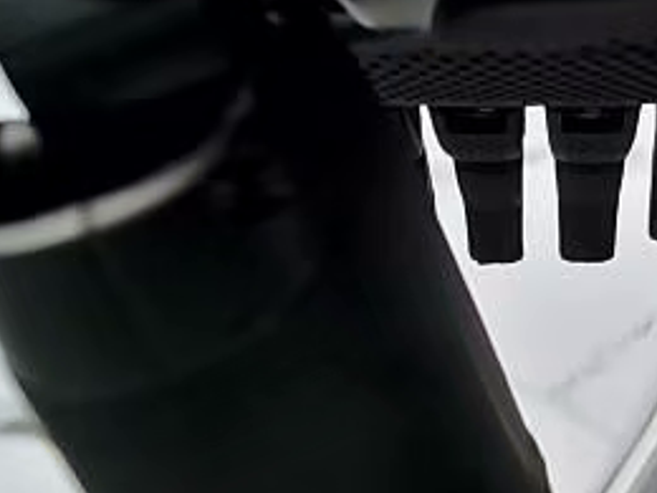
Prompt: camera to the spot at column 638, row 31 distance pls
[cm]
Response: 6.5cm.

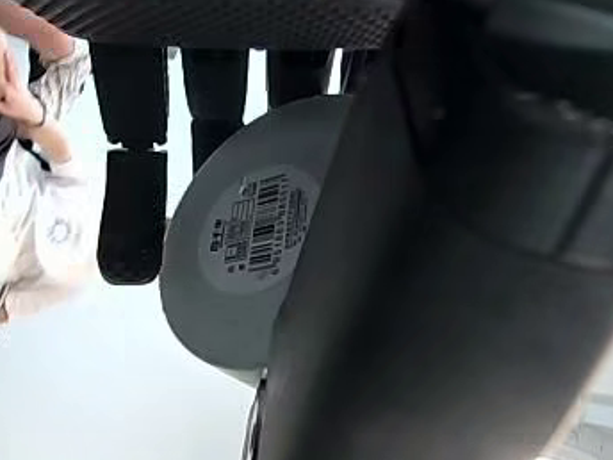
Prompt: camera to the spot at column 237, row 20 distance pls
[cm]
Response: 8.5cm.

